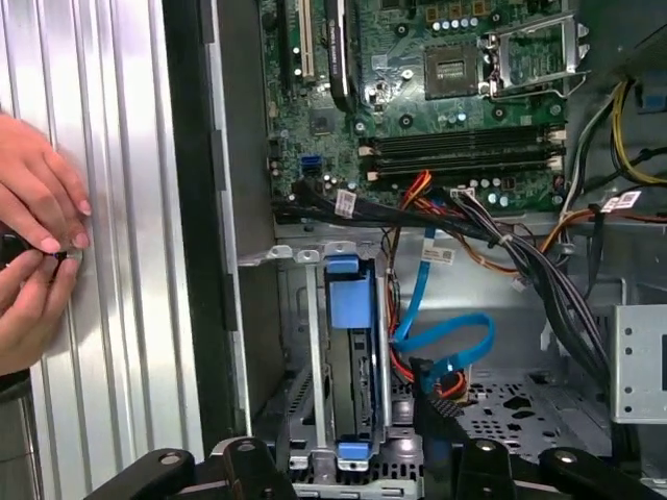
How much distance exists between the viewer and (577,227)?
0.30m

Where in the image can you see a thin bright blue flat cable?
[460, 323]

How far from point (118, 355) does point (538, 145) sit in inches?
17.54

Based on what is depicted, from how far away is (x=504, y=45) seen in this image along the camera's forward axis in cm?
32.4

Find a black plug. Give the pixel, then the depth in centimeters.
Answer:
[422, 373], 18.8 centimeters

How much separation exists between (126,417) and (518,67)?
0.50 m

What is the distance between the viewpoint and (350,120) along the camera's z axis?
35.4cm

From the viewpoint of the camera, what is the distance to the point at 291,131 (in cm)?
36.2

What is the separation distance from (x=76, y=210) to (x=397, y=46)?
0.34 meters

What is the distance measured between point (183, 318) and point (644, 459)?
37.9 centimetres

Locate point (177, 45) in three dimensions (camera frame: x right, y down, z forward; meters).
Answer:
(-0.078, -0.107, 0.210)

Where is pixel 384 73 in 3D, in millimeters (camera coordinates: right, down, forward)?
(45, -152, 346)

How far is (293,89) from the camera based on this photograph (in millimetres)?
358

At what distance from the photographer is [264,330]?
333mm

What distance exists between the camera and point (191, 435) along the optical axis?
427mm

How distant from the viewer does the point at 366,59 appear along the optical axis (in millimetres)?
348

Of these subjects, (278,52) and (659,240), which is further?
(278,52)

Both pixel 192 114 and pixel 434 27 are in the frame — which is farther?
pixel 434 27

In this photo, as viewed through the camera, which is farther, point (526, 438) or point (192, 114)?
point (526, 438)
